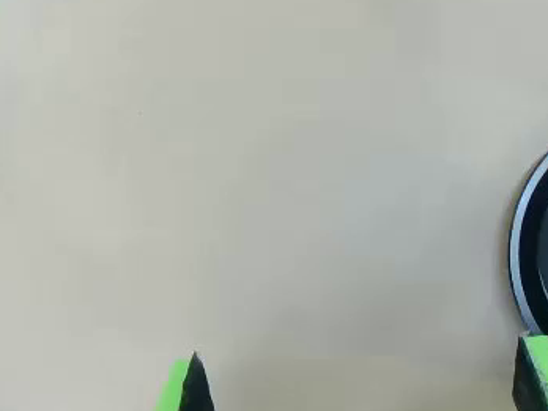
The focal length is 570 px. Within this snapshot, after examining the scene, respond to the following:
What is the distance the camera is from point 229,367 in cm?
25.4

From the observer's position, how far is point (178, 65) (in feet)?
0.918

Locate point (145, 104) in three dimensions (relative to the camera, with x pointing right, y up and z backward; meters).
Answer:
(-0.066, 0.050, -0.282)

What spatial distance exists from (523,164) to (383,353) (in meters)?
0.102

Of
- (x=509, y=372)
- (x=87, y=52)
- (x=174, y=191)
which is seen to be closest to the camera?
(x=509, y=372)

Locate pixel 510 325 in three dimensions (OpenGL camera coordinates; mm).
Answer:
(99, -53, -223)

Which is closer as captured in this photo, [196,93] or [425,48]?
[425,48]

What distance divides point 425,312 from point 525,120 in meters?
0.095

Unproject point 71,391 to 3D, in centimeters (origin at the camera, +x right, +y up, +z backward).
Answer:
(-10.7, -9.8, -27.5)

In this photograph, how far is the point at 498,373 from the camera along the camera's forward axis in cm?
22.2

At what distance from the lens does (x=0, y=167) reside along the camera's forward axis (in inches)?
11.98

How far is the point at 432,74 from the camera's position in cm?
24.5

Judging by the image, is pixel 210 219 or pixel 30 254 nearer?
pixel 210 219

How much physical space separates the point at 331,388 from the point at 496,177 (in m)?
0.117

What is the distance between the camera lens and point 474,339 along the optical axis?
0.227 m

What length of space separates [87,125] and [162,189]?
6.0 centimetres

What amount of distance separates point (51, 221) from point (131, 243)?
0.052 m

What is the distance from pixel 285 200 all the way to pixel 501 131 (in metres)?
0.101

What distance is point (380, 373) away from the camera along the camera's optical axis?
9.28 inches

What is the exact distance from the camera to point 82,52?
0.298 meters

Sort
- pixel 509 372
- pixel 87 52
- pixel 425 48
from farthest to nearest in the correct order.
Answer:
pixel 87 52 > pixel 425 48 > pixel 509 372

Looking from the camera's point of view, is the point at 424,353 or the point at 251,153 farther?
the point at 251,153

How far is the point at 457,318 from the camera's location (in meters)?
0.230
